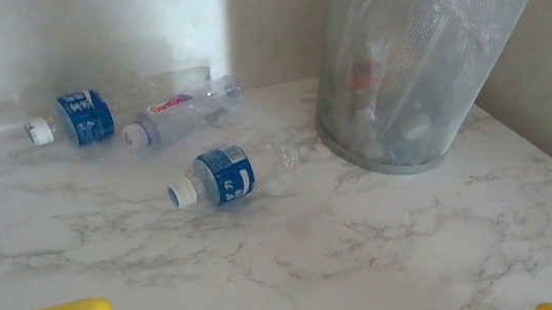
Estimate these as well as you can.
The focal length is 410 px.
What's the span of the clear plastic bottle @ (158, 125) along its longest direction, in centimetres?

Somewhere around 18 centimeters.

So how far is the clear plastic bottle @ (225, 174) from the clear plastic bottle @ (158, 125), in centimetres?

14 centimeters or so.

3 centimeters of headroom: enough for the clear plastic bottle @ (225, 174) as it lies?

No

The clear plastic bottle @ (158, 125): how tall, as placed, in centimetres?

Its top is 5 centimeters up.

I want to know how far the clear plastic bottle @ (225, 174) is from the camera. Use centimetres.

Around 45 centimeters.

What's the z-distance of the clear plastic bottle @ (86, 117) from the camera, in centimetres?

It's about 50 centimeters away.

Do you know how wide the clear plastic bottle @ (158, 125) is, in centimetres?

That'd be about 6 centimeters.

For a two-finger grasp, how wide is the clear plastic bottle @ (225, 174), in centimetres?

6 centimeters

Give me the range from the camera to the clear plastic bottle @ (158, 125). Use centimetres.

Somewhere near 51 centimeters.

